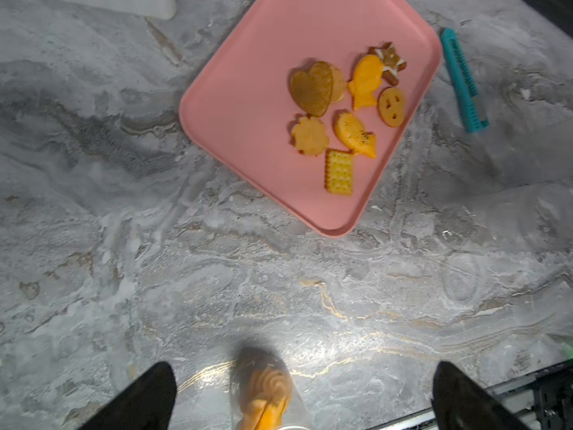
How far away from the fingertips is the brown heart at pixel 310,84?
28.3 centimeters from the fingertips.
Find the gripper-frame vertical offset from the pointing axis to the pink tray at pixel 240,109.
The up/down offset of the pink tray at pixel 240,109 from the tool axis, in the gripper's own frame, is 6.4 centimeters up.
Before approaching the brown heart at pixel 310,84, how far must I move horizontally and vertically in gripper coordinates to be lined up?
To center the brown heart at pixel 310,84 on the tool axis, the gripper moves 0.5 centimeters to the right and 8.6 centimeters up.
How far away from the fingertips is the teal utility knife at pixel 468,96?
42.8 centimeters from the fingertips.
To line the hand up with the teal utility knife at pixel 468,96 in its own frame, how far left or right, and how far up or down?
You'd move 22.9 centimeters to the right and 7.2 centimeters up.
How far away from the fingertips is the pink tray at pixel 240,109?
26.9 centimeters from the fingertips.
